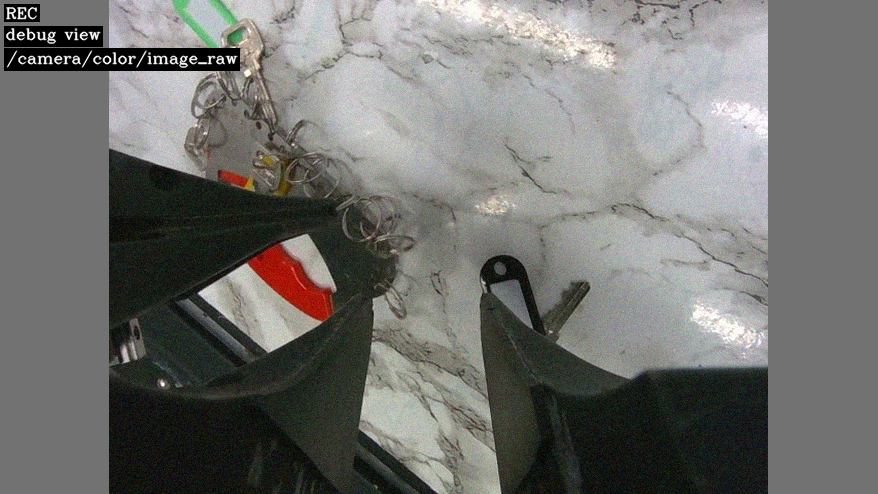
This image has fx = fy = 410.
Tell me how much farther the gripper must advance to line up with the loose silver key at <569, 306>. 1.1 centimetres
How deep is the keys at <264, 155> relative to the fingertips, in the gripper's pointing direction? 9.8 centimetres
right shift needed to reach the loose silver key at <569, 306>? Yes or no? yes
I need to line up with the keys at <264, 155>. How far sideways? 8.9 centimetres left
